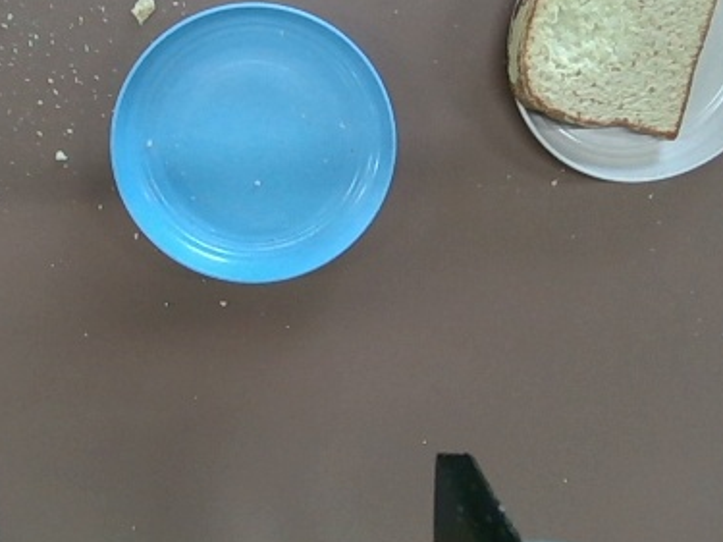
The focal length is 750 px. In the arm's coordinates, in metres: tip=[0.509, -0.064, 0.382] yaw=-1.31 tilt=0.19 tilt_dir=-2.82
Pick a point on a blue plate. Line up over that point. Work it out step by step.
Blue plate: pixel (251, 120)
Going straight down, the gripper lands at: (243, 126)
Error right in the picture ≈ 0.005 m
Error up in the picture ≈ 0.004 m
Picture right, in the arm's axes = (cos(yaw), sin(yaw)) = (cos(-1.31), sin(-1.31)) = (0.258, -0.966)
Picture up, in the arm's axes = (-sin(yaw), cos(yaw)) = (0.966, 0.258)
Move = error right × picture right + error up × picture up = 0.005 × (0.258, -0.966) + 0.004 × (0.966, 0.258) = (0.005, -0.004) m
Target = tip + move = (0.509, -0.064) + (0.005, -0.004) = (0.514, -0.068) m
Distance to move = √(0.005² + (-0.004)²) = 0.006 m
Lined up before the move (within 0.02 m)? 0.006 < 0.02, so yes
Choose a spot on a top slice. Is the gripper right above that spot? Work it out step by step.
Top slice: pixel (608, 35)
Going straight down, the gripper lands at: (243, 126)
Error right in the picture ≈ 0.243 m
Error up in the picture ≈ 0.061 m
Picture right, in the arm's axes = (cos(yaw), sin(yaw)) = (cos(-1.31), sin(-1.31)) = (0.258, -0.966)
Picture up, in the arm's axes = (-sin(yaw), cos(yaw)) = (0.966, 0.258)
Move = error right × picture right + error up × picture up = 0.243 × (0.258, -0.966) + 0.061 × (0.966, 0.258) = (0.122, -0.219) m
Target = tip + move = (0.509, -0.064) + (0.122, -0.219) = (0.631, -0.283) m
Distance to move = √(0.122² + (-0.219)²) = 0.251 m
Lined up (within 0.02 m)? 0.251 ≥ 0.02, so no
